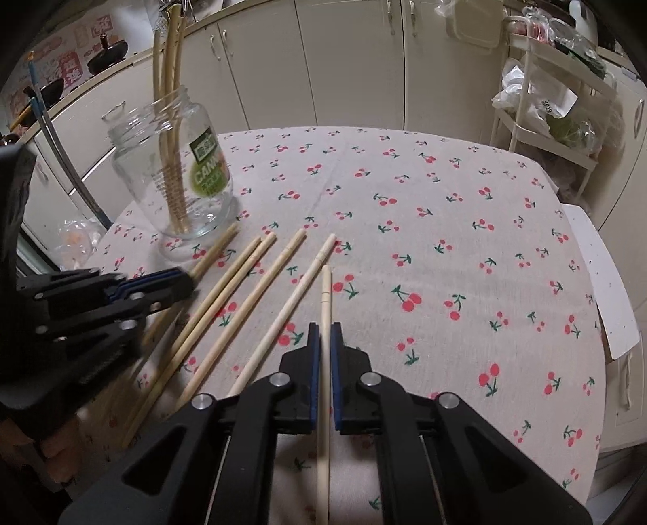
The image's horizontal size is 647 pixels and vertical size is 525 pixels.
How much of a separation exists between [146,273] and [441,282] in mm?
230

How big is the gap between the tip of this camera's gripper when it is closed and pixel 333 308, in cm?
1.9

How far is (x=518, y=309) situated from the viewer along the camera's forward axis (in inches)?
4.63

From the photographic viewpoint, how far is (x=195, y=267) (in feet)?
0.55

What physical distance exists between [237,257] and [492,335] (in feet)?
0.57

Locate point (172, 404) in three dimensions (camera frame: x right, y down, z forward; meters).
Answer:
(-0.094, 0.082, 0.115)

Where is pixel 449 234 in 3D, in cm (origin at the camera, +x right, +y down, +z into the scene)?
(8.6, -2.6, 15.7)

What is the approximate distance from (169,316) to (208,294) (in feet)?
0.11

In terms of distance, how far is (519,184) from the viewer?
0.569 ft

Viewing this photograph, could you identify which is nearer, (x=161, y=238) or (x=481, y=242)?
(x=481, y=242)

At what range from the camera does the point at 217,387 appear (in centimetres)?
12.1

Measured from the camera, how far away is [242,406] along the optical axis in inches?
2.55

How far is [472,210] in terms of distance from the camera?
16.6 centimetres

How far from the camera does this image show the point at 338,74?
2.418 feet

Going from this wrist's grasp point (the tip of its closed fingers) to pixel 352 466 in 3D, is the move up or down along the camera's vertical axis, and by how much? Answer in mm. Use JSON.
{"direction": "down", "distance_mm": 55}

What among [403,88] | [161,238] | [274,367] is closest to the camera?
[274,367]

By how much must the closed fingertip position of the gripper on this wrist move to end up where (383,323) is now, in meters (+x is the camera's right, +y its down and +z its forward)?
(0.031, -0.008, 0.002)

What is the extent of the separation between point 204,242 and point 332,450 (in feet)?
0.58

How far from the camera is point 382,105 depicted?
0.79 m

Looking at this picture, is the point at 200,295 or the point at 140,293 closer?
the point at 140,293

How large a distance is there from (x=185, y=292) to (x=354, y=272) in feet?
0.37

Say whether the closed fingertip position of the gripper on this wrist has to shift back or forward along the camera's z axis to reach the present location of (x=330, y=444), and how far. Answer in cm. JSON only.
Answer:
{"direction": "back", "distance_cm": 3.1}

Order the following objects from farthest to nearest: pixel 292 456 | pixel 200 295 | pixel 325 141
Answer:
1. pixel 325 141
2. pixel 200 295
3. pixel 292 456

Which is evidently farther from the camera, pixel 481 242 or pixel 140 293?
pixel 481 242

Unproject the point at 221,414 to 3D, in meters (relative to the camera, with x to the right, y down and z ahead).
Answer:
(-0.034, 0.046, 0.066)

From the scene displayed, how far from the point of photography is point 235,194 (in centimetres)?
21.9

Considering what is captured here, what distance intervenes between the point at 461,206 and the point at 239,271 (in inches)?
6.77
